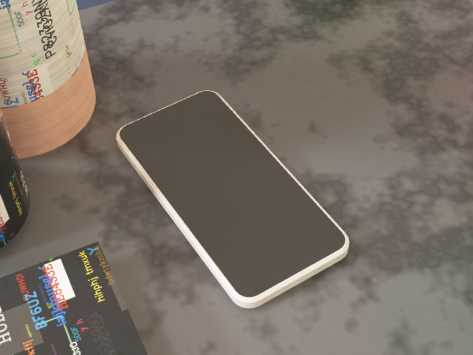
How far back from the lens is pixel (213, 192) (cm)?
About 43.7 centimeters.
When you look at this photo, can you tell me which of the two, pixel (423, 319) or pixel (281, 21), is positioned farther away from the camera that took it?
Pixel (281, 21).
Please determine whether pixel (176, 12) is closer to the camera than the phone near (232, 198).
No.
